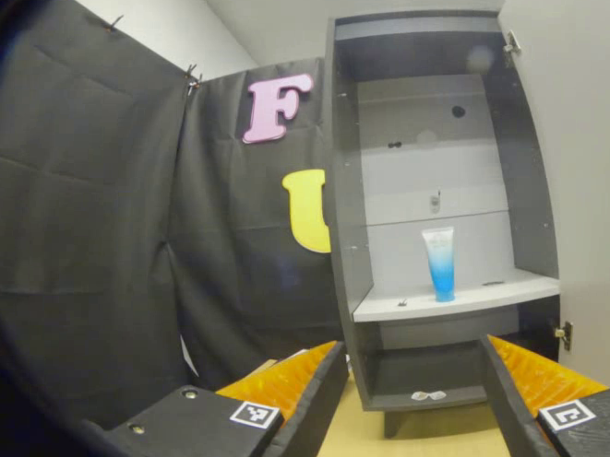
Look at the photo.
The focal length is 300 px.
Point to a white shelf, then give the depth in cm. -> (468, 298), 42 centimetres
